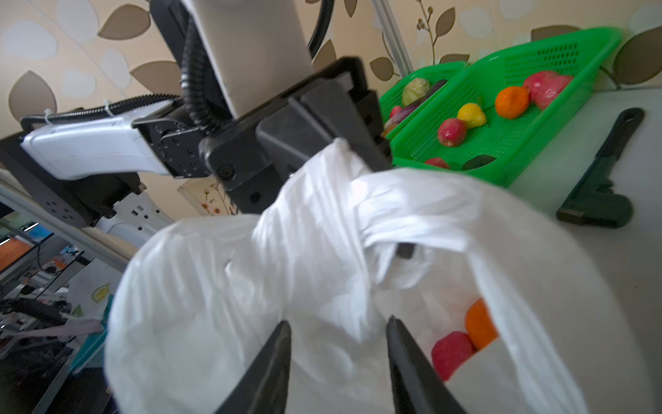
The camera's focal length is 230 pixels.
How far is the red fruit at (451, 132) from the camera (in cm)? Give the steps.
Real span: about 5.8 cm
Opposite edges: (438, 132), (465, 132)
Apparent span = 465 - 438 = 27 px
Distance = focal length * real span / apparent span = 230 * 5.8 / 27 = 49.4 cm
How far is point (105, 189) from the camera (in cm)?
31.8
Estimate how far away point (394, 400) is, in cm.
7.4
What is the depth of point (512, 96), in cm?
47.2
